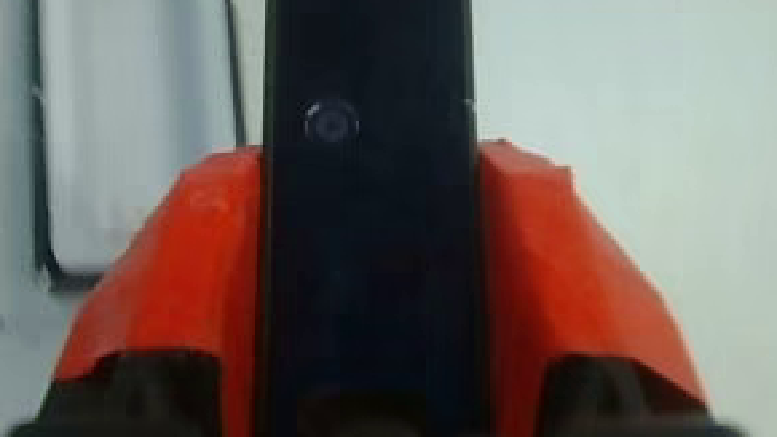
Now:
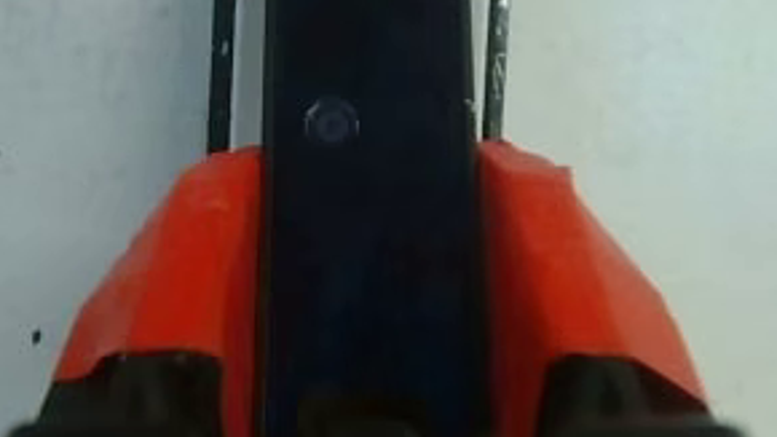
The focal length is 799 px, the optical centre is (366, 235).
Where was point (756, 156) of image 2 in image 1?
hidden
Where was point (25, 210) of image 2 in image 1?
out of view
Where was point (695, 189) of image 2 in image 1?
hidden
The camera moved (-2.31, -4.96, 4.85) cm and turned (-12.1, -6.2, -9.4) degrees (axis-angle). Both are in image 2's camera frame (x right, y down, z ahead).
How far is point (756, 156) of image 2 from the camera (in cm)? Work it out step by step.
In image 1: hidden, so can't triangulate
Depth ~ 16.3 cm
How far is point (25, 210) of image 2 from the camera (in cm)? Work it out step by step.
In image 1: out of view, so can't triangulate
Depth ~ 15.1 cm
